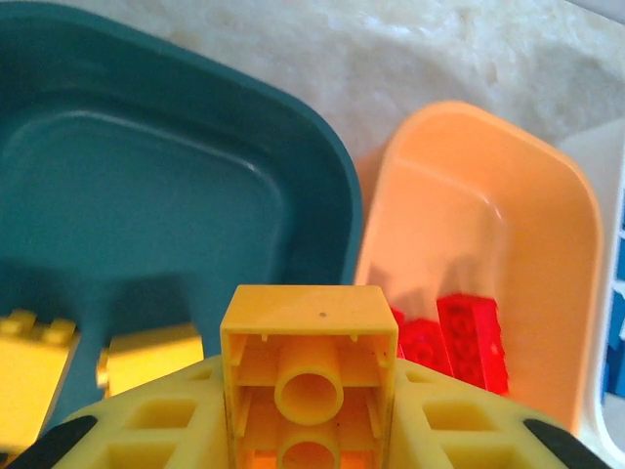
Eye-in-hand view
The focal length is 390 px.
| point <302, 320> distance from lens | 71 mm. |
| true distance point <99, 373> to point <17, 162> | 101 mm. |
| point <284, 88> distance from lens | 226 mm. |
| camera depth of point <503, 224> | 278 mm. |
